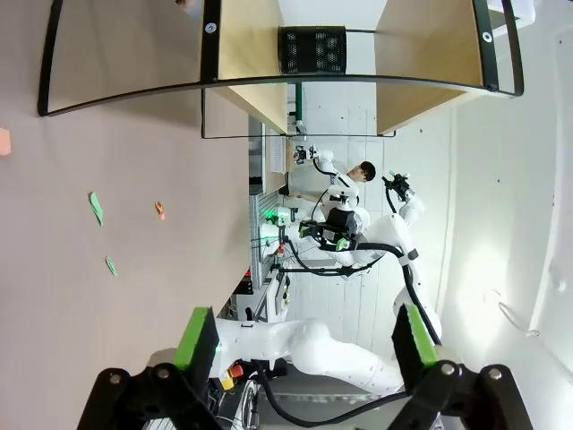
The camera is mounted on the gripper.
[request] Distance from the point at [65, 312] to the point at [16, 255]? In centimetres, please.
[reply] 8 cm
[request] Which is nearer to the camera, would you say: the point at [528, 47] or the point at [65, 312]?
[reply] the point at [65, 312]
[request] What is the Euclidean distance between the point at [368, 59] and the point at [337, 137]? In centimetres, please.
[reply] About 96 cm, straight-line.
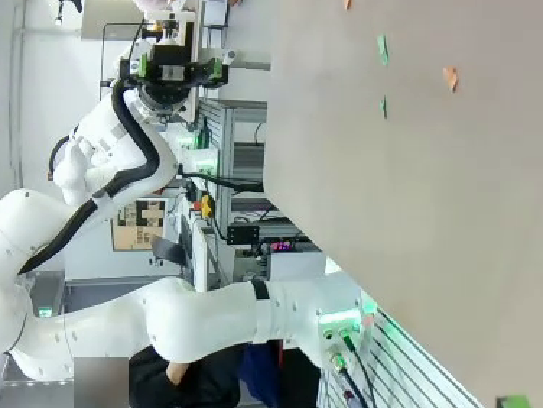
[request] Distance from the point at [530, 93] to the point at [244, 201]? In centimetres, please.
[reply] 188 cm
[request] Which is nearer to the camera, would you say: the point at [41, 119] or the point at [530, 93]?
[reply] the point at [530, 93]
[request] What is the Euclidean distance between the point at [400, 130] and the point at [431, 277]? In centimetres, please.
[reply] About 17 cm, straight-line.
